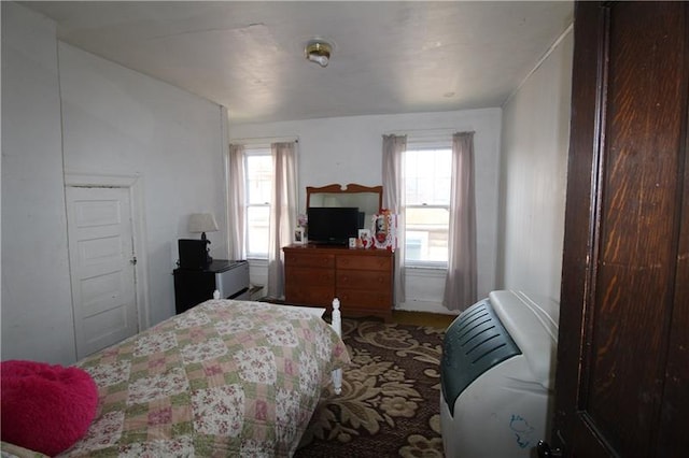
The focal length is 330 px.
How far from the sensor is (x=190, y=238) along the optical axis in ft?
12.0

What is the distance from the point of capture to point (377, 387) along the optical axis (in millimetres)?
2562

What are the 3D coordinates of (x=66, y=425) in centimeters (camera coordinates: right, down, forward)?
(-87, 61, 102)

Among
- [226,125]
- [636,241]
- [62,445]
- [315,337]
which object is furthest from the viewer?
[226,125]

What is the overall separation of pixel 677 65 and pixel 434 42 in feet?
6.71

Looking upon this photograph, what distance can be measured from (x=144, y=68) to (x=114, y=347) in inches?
92.5

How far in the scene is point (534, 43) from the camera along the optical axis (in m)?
2.27

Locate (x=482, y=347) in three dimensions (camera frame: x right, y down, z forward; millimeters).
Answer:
(683, 588, 1610)

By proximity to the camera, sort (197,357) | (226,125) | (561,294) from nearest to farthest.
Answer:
(561,294), (197,357), (226,125)

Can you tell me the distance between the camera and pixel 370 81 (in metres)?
3.02

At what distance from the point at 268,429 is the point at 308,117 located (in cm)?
380

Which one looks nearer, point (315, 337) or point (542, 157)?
point (315, 337)

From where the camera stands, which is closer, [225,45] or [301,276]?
[225,45]

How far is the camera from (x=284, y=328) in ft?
6.23

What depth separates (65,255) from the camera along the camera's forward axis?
214cm

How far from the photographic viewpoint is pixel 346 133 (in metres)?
4.40

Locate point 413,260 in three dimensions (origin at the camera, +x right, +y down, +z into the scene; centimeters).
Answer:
(94, 43, 439)

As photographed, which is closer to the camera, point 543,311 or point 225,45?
point 543,311

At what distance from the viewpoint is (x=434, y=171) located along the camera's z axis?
420cm

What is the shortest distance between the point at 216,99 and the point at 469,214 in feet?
10.7

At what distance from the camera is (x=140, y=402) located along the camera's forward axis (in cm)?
124

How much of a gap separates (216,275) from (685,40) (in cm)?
334

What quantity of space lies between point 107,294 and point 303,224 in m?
2.32
